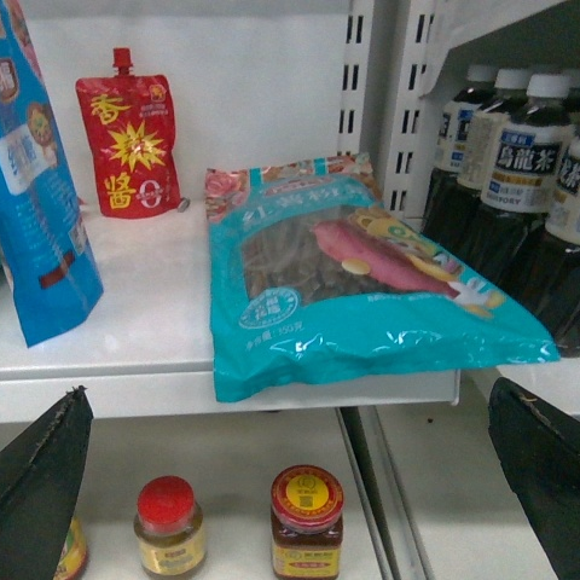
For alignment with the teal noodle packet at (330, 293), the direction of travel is right.
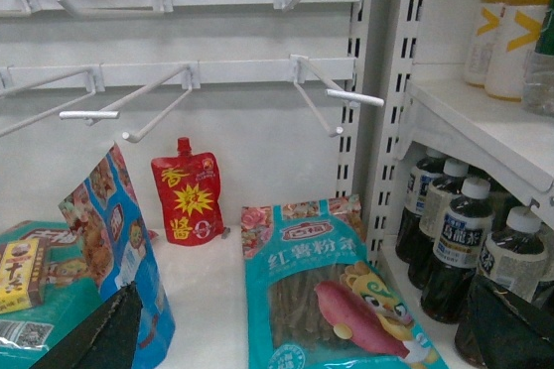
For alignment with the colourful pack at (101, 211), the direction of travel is left.
